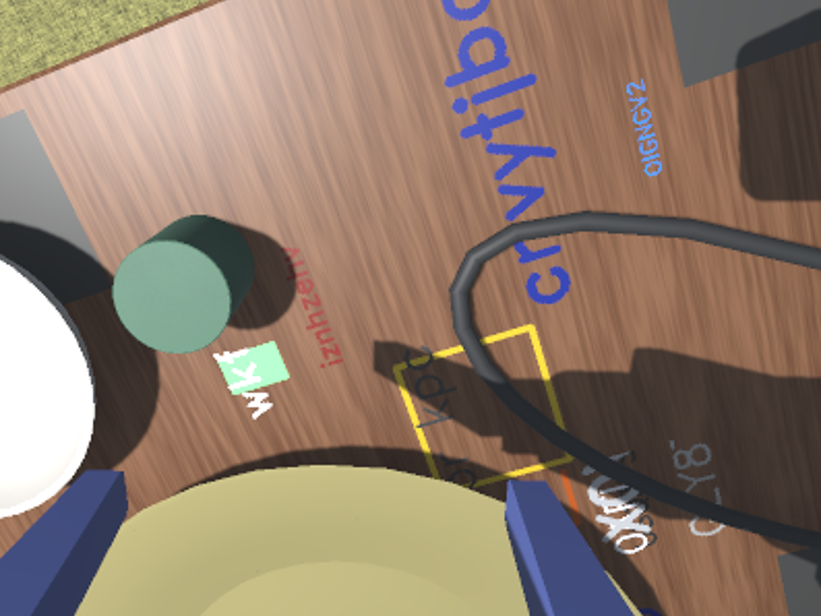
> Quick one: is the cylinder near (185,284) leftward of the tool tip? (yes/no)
yes
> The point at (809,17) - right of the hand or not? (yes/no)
yes
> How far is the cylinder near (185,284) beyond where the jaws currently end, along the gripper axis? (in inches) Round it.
Approximately 3in.
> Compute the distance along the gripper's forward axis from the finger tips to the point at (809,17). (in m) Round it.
The point at (809,17) is 0.11m ahead.
